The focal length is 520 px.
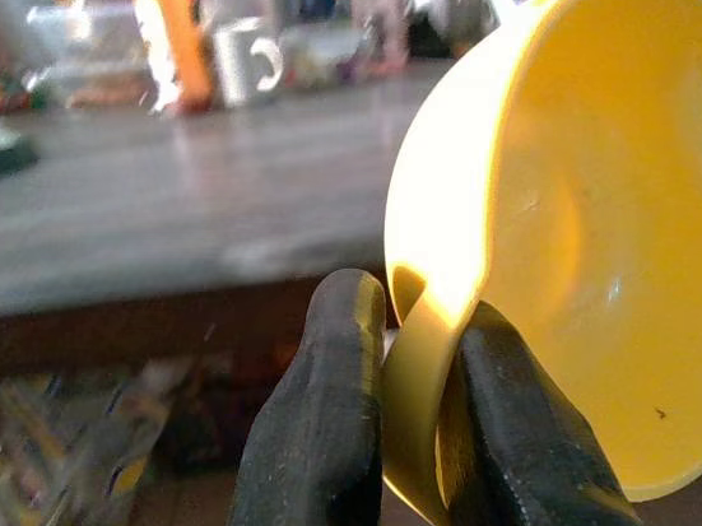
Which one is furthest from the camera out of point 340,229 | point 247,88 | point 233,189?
point 247,88

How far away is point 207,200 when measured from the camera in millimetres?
357

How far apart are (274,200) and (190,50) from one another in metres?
0.325

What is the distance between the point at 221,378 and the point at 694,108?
907 mm

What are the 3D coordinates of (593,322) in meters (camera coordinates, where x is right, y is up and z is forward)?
(0.079, -0.019, 0.165)

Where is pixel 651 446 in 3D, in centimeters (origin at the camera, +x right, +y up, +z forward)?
(8.2, -5.0, 13.6)

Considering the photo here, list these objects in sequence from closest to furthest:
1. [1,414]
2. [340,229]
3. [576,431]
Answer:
[576,431]
[340,229]
[1,414]

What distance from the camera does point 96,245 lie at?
30.9cm

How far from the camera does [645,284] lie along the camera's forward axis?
16.4 cm

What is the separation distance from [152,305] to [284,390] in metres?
0.252

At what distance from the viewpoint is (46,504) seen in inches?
32.48

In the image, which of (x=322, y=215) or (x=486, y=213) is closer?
(x=486, y=213)

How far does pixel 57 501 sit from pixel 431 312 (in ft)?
3.113

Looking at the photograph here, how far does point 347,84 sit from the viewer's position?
0.669m

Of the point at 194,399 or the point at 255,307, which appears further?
the point at 194,399

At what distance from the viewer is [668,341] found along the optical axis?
156 millimetres

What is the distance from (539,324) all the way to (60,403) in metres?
0.899

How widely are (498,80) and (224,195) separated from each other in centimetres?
30.5

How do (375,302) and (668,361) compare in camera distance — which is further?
(668,361)

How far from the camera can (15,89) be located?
0.698 metres

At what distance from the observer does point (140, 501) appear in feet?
3.242

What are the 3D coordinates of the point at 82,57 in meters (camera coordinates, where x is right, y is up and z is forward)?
(-0.347, 0.265, 0.680)

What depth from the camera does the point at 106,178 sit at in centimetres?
41.7
